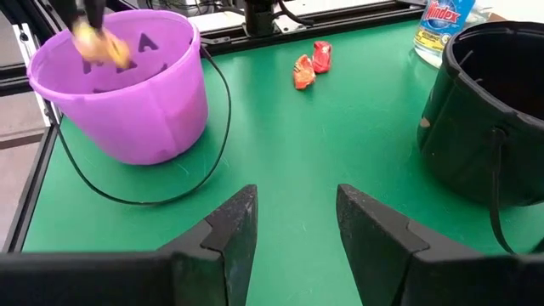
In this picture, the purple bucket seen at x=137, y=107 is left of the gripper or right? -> Left
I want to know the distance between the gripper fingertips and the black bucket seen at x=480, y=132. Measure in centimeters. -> About 21.6 centimeters
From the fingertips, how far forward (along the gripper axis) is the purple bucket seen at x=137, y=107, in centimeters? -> About 16.3 centimeters
